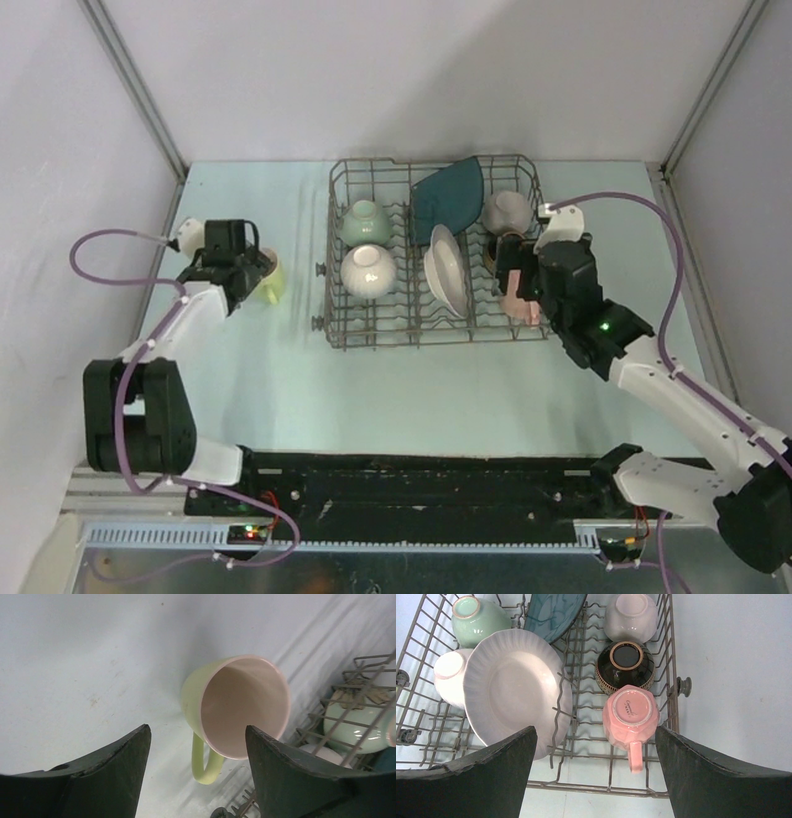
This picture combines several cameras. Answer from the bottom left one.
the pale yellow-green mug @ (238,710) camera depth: 21.0 centimetres
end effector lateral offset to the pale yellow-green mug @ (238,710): Right by 4.3 centimetres
